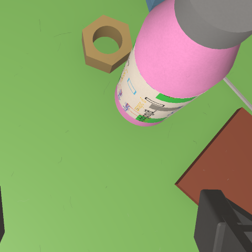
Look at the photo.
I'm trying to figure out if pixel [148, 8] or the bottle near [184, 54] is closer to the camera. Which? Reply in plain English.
Between pixel [148, 8] and the bottle near [184, 54], the one closer to the camera is the bottle near [184, 54].
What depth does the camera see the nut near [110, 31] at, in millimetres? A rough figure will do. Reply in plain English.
The camera sees the nut near [110, 31] at a depth of 231 millimeters.
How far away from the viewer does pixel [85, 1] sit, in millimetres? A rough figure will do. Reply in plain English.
In camera coordinates, pixel [85, 1] has a depth of 242 millimeters.
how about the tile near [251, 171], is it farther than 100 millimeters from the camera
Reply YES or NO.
YES
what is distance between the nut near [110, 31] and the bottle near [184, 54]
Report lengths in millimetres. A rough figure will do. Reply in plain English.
Straight-line distance, the nut near [110, 31] to the bottle near [184, 54]: 118 millimeters.
